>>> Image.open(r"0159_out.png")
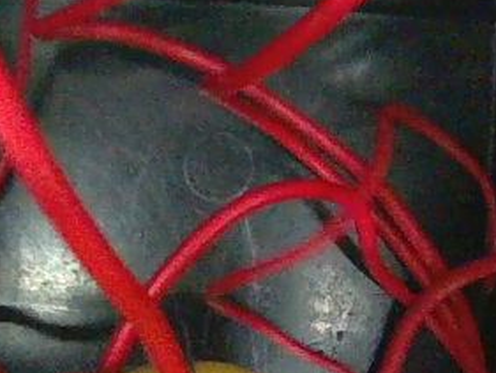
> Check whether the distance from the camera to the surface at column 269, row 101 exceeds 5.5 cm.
yes
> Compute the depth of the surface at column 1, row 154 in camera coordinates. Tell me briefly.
Roughly 11.7 cm from the viewpoint.
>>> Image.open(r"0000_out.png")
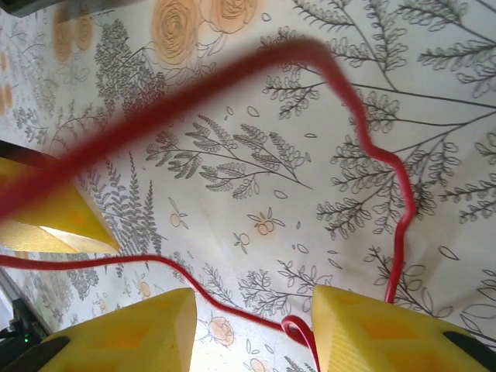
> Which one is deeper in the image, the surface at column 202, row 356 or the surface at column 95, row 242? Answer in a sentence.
That would be the surface at column 202, row 356.
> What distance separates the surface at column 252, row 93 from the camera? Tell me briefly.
Maybe 12.8 cm.
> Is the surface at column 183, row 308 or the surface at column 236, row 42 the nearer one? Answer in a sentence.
The surface at column 183, row 308 is closer to the camera.
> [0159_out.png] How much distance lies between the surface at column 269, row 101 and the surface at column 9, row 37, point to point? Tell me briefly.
approx 4.7 cm
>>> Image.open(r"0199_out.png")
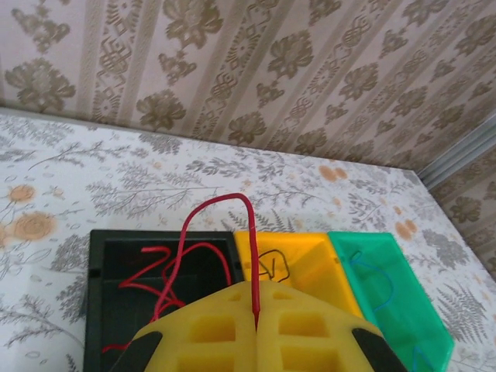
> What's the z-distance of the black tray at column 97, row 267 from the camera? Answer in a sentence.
Its depth is about 20.7 cm.
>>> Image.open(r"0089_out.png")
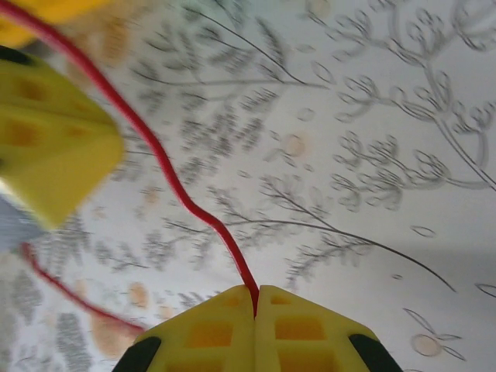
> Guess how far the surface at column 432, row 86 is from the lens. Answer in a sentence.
The camera is 9.9 cm from the surface at column 432, row 86.
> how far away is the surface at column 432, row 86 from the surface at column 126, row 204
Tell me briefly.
~17.6 cm
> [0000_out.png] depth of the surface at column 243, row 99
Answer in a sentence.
That's 13.1 cm.
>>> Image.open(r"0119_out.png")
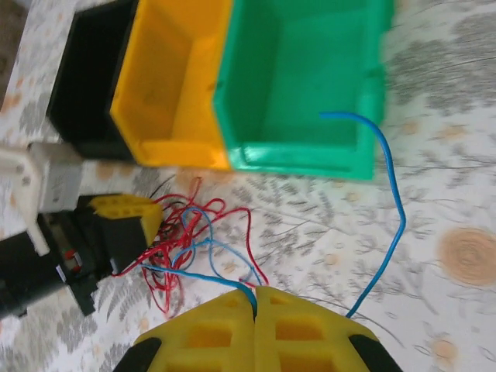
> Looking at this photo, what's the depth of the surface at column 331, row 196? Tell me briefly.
Close to 26.0 cm.
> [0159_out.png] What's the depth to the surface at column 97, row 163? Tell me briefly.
Looks like 11.9 cm.
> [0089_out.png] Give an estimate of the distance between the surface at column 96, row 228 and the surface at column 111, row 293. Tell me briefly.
Best guess: 4.8 cm.
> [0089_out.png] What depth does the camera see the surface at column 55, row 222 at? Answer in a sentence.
The surface at column 55, row 222 sits about 9.8 cm away.
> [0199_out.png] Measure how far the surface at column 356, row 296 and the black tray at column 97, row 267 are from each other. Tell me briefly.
Somewhere around 24.0 cm.
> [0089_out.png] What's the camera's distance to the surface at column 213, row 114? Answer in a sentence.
The camera is 15.0 cm from the surface at column 213, row 114.
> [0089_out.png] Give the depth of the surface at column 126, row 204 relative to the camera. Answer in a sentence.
That's 19.5 cm.
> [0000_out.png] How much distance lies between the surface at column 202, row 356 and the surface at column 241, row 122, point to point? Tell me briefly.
roughly 13.6 cm
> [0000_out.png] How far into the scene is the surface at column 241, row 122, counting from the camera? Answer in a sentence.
It's roughly 13.4 cm from the lens.
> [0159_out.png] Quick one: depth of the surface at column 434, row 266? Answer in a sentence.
Its depth is about 12.0 cm.
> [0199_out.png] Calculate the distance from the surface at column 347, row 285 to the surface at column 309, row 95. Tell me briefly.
29.8 cm
